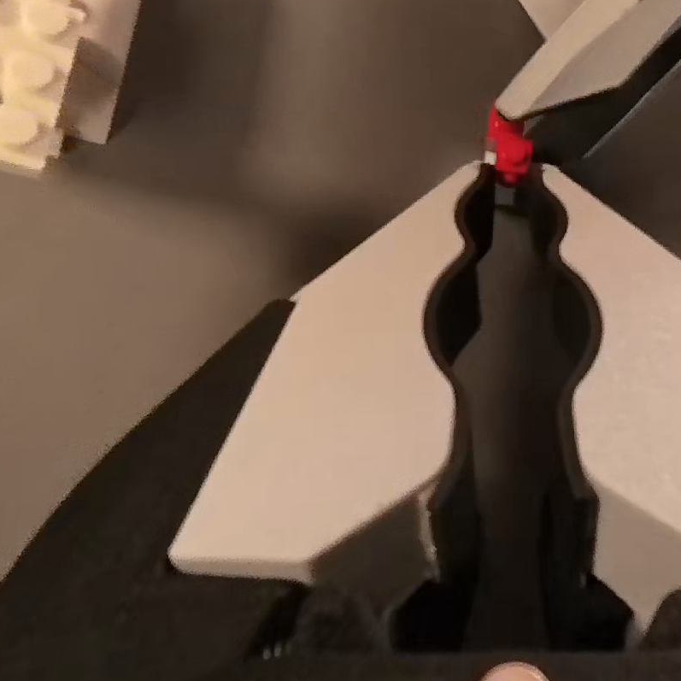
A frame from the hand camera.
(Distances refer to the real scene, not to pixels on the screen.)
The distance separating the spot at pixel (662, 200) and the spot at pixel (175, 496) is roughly 17.4 cm.
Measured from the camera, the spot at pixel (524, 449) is 16.4 cm away.
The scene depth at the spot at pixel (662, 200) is 19.5 cm.
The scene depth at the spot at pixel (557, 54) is 12.7 cm.
